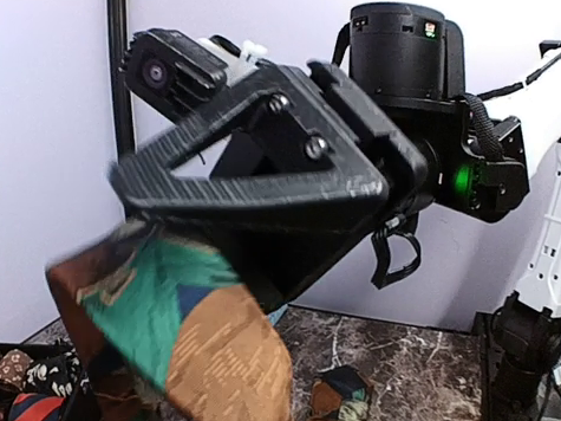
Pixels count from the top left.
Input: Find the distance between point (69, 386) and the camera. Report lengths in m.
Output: 0.398m.
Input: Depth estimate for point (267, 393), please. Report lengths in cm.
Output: 8.7cm.
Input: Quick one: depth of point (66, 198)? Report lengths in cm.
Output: 69.7cm.
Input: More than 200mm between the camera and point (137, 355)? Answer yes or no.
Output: No.
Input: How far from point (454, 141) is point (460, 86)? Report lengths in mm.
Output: 36mm.
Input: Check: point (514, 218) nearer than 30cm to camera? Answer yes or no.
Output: No.
